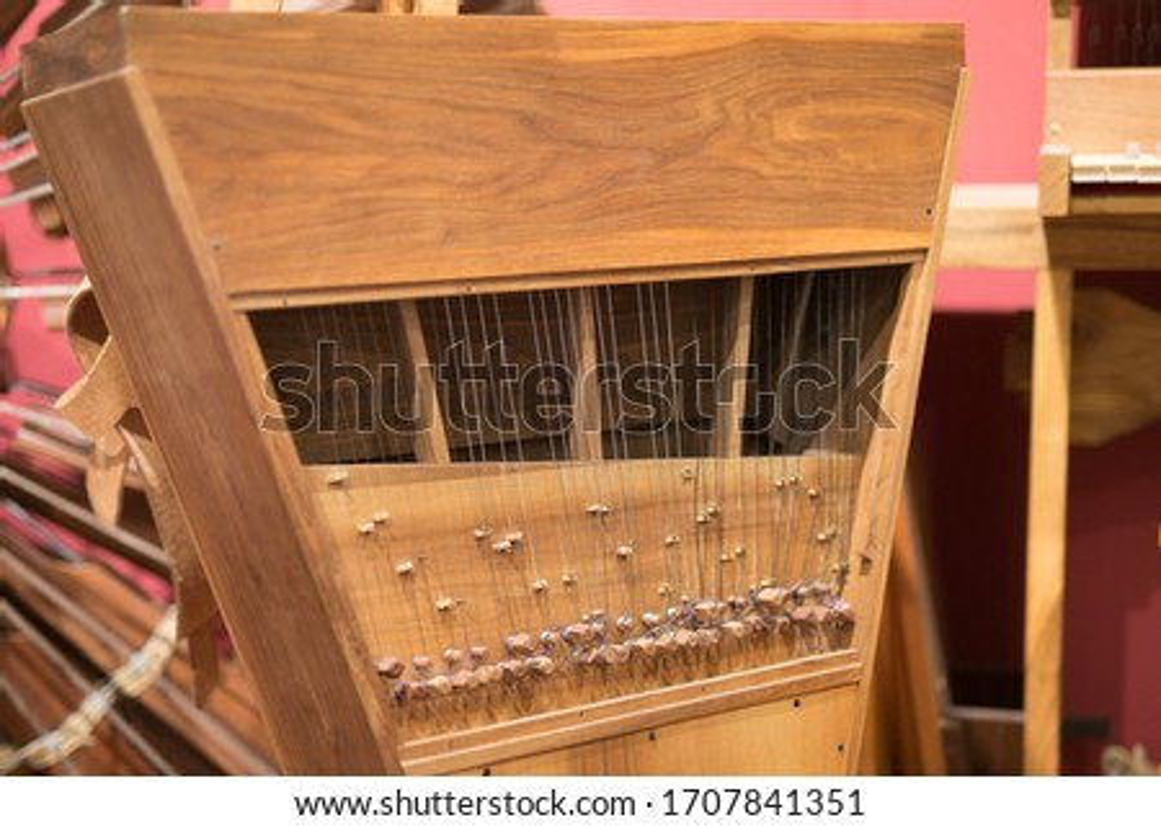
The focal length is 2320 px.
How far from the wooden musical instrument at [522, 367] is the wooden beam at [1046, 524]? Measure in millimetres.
~664 millimetres

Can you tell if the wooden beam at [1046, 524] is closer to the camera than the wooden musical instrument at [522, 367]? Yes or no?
no

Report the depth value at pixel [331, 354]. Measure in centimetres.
Depth: 165.4 centimetres.

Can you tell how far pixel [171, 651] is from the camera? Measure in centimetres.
237.4 centimetres from the camera.

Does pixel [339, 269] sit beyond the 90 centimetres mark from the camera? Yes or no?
yes

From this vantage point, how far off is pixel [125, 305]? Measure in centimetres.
Depth: 157.8 centimetres.

